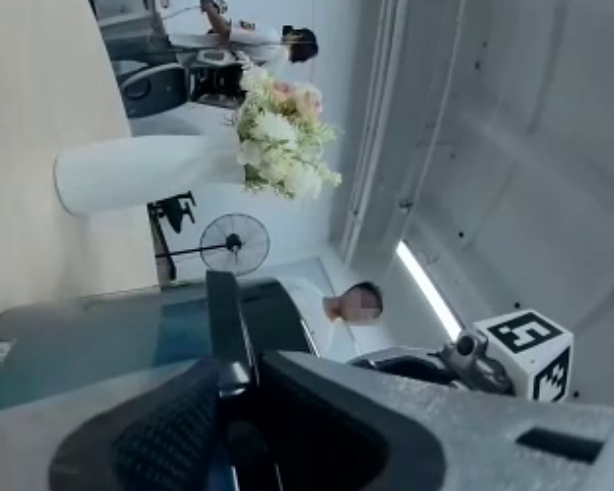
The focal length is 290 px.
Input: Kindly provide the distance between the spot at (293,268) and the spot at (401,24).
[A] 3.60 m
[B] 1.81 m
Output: A
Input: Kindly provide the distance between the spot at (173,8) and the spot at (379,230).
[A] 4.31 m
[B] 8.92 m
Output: A
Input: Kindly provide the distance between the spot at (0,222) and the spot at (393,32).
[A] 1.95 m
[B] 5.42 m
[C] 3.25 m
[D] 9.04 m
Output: C
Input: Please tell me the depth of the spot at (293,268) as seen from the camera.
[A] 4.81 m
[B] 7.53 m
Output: A
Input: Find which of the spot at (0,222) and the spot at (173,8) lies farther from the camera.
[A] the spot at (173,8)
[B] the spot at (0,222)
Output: A
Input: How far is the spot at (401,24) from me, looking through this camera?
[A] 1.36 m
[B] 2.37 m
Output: B
